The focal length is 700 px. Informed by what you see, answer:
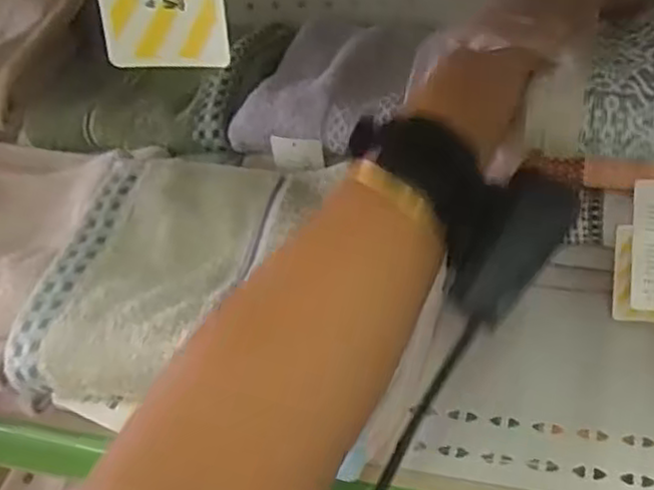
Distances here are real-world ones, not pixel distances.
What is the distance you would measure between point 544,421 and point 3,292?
323mm

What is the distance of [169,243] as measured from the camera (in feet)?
1.43

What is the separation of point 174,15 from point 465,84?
14.4cm

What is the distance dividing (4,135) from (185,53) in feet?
1.44

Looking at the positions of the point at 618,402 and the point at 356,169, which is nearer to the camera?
the point at 356,169

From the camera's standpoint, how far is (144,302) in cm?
39.8

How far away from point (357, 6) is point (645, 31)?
329 millimetres

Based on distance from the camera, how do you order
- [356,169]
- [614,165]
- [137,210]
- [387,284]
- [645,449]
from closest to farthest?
1. [387,284]
2. [356,169]
3. [645,449]
4. [614,165]
5. [137,210]

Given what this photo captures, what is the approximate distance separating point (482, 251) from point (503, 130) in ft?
0.20

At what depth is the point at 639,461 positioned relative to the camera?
14.36 inches

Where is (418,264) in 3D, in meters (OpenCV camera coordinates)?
(0.037, 0.008, 0.279)

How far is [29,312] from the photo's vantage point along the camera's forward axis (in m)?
0.41

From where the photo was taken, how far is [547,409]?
16.02 inches

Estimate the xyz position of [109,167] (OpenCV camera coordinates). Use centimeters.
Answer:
(-14.3, -5.3, 49.6)

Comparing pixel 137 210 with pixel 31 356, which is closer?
pixel 31 356

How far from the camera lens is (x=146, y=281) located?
414mm

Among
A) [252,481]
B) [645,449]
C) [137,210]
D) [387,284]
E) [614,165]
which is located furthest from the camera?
[137,210]

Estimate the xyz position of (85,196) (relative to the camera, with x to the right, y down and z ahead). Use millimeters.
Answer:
(-155, -32, 486)

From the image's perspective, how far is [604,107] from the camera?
30.2 centimetres

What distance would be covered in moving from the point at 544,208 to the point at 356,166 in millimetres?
85

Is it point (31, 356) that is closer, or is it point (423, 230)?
point (423, 230)

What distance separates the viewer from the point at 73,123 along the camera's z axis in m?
0.57

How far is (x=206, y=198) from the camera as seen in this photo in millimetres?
454
